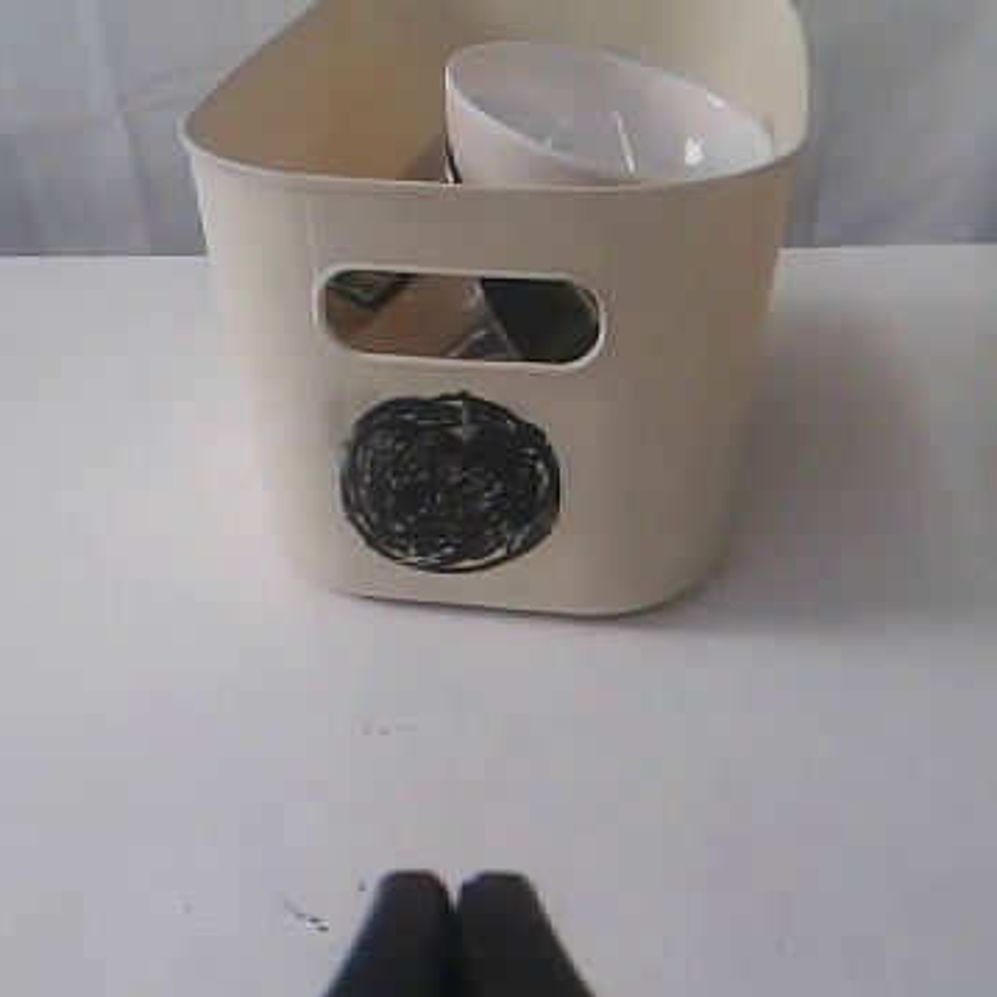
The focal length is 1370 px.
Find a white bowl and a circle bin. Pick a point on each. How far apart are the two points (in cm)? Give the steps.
White bowl: pixel (541, 112), depth ≈ 47.9 cm
Circle bin: pixel (444, 480), depth ≈ 40.5 cm
Gap in the image plane ≈ 13.9 cm
Depth gap = 47.9 − 40.5 = 7.4 cm
Total distance = √(gap in the image plane² + depth gap²) = √(13.9² + 7.4²) = 15.7 cm
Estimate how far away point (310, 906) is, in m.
0.340
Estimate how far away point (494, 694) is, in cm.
41.0
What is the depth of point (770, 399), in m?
0.569
